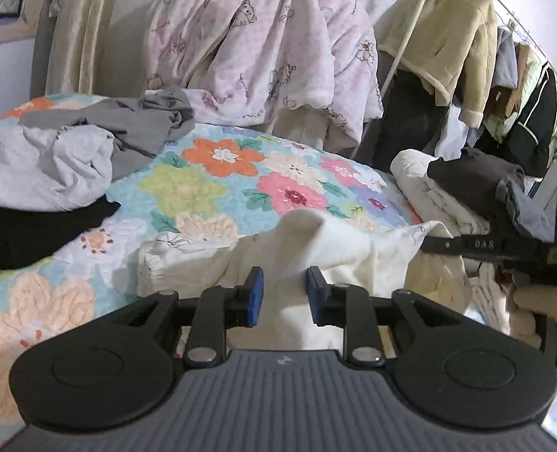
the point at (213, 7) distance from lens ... 66.2 cm
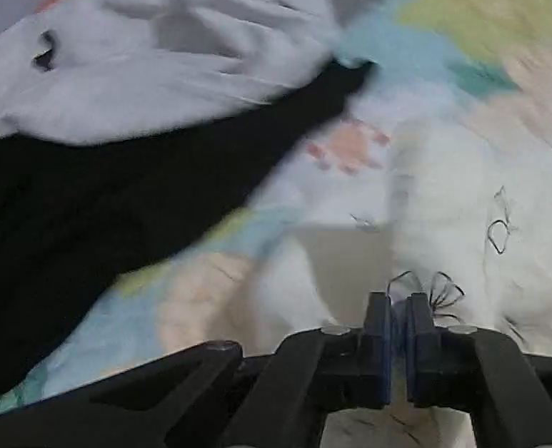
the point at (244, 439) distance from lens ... 7.0 cm
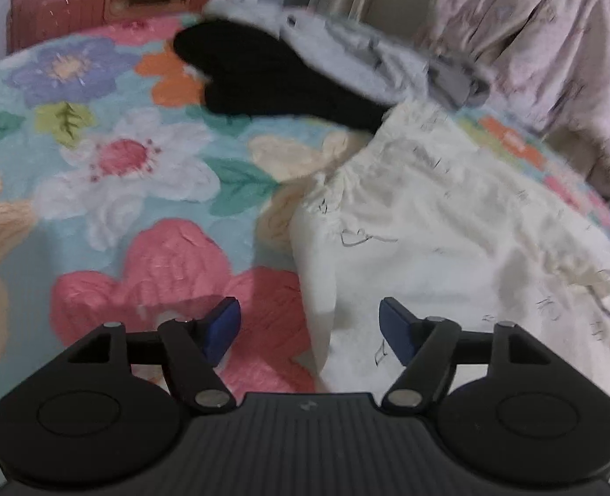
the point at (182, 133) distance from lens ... 23.2 cm
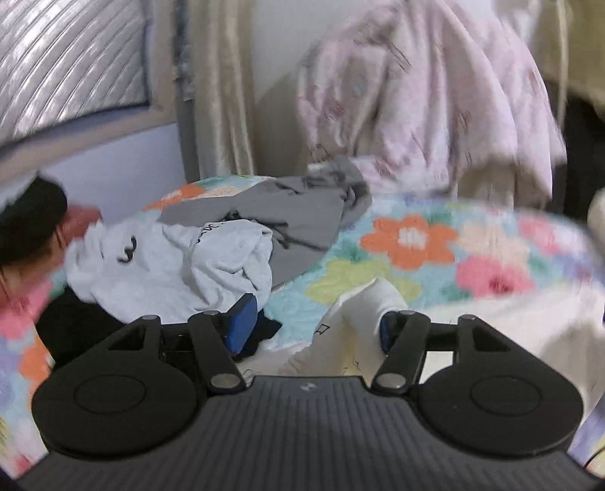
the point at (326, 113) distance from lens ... 82.0 cm
